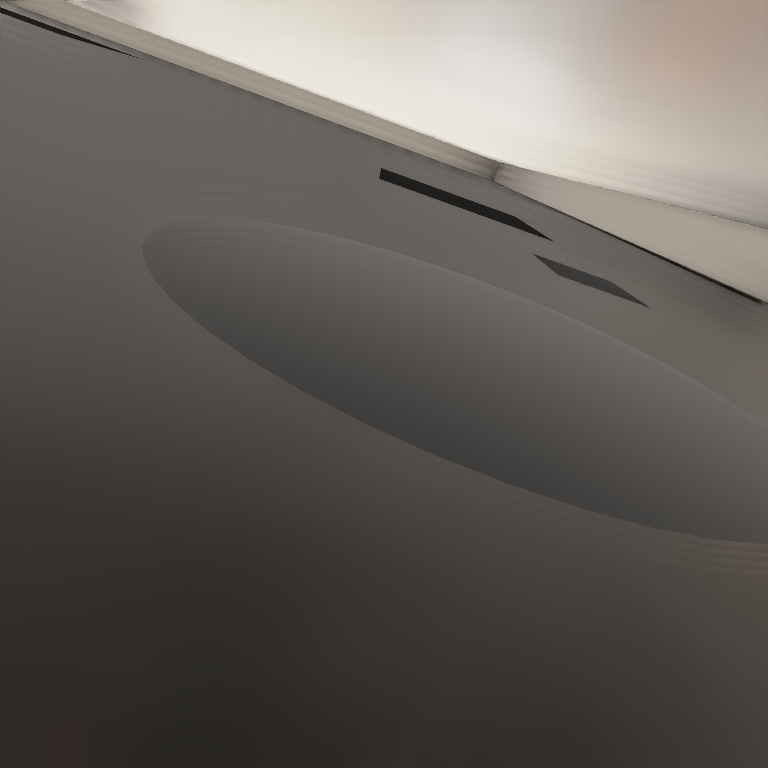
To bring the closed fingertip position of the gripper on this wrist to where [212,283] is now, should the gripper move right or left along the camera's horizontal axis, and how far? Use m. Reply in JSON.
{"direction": "left", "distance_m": 0.020}

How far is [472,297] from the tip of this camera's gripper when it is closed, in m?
0.046

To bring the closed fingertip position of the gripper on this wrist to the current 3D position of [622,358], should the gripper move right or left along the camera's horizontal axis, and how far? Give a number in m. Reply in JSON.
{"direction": "right", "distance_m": 0.045}

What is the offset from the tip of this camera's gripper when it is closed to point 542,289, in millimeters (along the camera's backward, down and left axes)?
(-44, -50, -42)

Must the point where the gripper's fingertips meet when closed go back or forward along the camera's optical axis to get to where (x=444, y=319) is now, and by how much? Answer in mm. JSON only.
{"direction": "back", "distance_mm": 28}

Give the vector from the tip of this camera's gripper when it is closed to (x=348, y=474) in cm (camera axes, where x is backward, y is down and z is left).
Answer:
(8.4, -1.9, 0.2)

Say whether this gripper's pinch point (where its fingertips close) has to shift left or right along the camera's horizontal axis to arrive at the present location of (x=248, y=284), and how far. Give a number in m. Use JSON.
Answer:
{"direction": "left", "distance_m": 0.017}

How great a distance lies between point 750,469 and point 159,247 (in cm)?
8.2

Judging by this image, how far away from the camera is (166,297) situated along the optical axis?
0.234ft

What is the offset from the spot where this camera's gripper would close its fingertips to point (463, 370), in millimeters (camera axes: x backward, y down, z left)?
(50, -27, -10)

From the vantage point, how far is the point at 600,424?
0.082 metres

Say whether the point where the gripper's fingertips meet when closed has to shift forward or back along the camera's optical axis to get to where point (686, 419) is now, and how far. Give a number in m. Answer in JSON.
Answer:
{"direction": "back", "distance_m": 0.034}

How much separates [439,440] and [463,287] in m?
0.083

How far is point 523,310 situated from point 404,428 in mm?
84

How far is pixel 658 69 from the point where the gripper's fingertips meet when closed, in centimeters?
13.2

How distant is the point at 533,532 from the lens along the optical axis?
0.051 metres

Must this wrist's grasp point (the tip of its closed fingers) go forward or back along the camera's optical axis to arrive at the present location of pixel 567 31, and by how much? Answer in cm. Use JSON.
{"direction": "forward", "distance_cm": 3.3}

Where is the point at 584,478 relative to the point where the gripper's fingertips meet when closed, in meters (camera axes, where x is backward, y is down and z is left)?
(0.070, -0.016, -0.019)

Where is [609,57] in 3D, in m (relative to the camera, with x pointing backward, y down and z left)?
(-0.178, -0.086, -0.059)

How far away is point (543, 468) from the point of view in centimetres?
6.3
